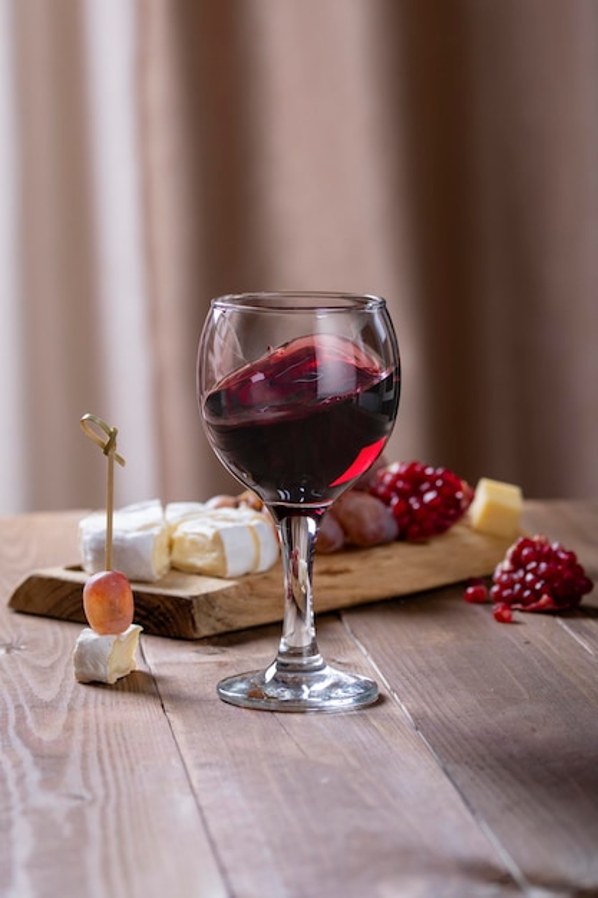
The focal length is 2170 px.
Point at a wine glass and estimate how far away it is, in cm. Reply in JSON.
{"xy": [299, 449], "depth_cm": 81.6}
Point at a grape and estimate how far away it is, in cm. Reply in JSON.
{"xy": [108, 603], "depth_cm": 85.4}
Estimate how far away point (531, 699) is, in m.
0.830
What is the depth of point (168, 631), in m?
0.928
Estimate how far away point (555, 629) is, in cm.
93.6
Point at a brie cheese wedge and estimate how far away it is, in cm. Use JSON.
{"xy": [222, 542], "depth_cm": 96.0}
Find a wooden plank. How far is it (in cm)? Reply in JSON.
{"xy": [264, 591], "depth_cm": 95.5}
